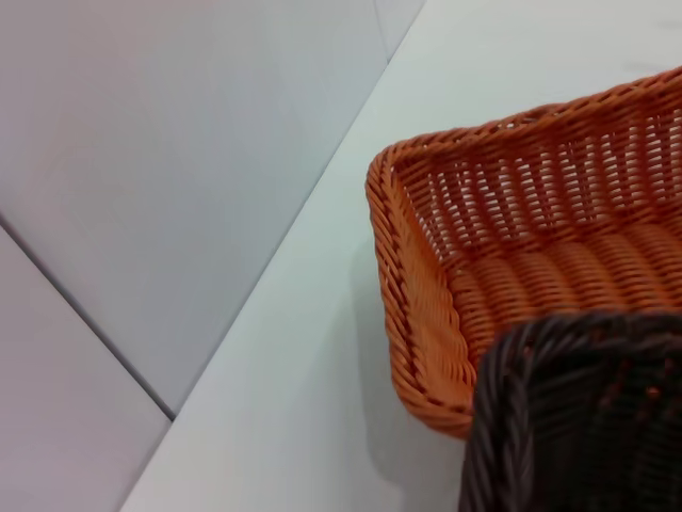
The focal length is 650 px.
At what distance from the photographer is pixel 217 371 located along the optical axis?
0.521 m

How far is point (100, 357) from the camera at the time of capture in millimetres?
442

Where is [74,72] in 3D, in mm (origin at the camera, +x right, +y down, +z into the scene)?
(-154, -111, 388)

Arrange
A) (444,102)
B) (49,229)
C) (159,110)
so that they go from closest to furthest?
(49,229) < (159,110) < (444,102)

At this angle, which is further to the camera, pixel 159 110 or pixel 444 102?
pixel 444 102

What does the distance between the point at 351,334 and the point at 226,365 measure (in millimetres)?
104

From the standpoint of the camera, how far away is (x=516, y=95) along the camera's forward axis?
26.11 inches

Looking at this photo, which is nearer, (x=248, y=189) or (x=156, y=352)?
(x=156, y=352)

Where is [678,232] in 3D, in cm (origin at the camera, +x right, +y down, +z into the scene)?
(24.9, -1.9, 47.4)

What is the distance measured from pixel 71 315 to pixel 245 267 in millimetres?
176

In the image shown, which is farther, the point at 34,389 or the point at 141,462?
the point at 141,462

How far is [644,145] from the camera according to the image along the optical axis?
0.472 metres

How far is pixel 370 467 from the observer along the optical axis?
422 millimetres

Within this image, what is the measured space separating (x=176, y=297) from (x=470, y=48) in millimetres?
463

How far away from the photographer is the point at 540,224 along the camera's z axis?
498 mm

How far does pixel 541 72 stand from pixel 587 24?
9.7 centimetres

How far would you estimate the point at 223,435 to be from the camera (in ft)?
1.555

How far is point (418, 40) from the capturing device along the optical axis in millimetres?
795

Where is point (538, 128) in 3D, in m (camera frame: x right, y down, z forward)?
(0.148, -0.094, 0.471)

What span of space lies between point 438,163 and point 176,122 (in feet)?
0.635

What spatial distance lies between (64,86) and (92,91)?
21 millimetres

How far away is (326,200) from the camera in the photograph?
0.632 metres

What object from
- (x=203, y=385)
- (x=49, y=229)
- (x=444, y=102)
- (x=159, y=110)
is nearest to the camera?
(x=49, y=229)
